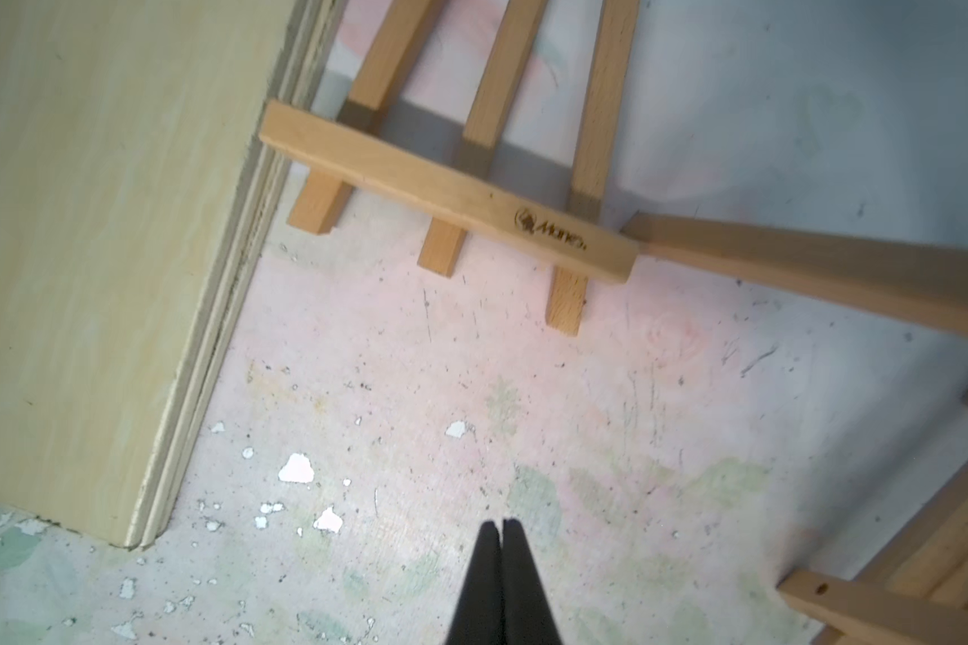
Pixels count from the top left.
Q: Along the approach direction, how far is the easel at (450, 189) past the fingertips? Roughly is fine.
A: ~13 centimetres.
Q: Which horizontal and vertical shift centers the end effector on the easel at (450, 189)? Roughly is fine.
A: Left by 2 centimetres / up by 6 centimetres.
